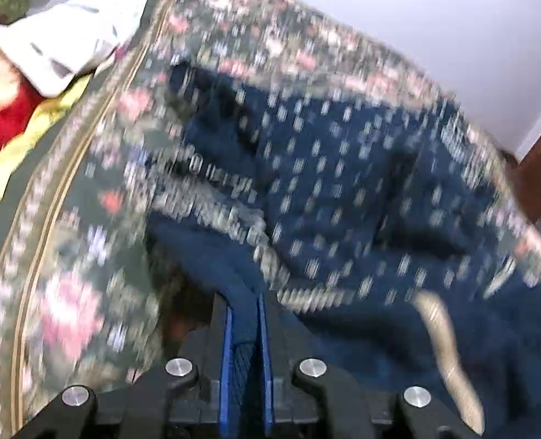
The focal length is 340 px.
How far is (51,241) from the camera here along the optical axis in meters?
0.214

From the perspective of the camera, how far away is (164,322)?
9.48 inches

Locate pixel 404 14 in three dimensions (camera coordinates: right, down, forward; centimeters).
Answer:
(66.9, -98.9, 132.4)

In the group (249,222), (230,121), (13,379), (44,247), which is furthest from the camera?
(230,121)

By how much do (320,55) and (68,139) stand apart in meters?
0.533

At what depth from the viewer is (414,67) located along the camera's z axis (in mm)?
709

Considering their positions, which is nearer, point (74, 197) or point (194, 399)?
point (194, 399)

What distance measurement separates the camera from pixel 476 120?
5.944 ft

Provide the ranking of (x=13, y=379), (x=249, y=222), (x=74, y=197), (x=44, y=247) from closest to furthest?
1. (x=13, y=379)
2. (x=44, y=247)
3. (x=74, y=197)
4. (x=249, y=222)

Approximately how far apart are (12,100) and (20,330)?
0.356 meters

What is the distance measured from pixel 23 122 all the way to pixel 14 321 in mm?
332

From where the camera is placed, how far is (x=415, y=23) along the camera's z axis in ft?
4.442

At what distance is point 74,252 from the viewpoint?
21.9 centimetres

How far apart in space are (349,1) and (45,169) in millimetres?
1529

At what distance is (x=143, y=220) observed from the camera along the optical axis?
28.1 centimetres

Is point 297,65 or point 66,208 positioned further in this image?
point 297,65

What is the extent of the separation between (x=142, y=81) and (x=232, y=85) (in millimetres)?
154

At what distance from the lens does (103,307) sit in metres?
0.212

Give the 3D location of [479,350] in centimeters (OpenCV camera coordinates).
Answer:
(14.8, 9.1, 19.0)

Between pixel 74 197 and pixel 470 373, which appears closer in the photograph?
pixel 470 373

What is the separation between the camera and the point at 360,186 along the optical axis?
13.60 inches

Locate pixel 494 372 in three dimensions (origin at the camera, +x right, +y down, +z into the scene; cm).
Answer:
(15.6, 10.4, 17.6)

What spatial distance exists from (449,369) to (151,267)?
236 millimetres
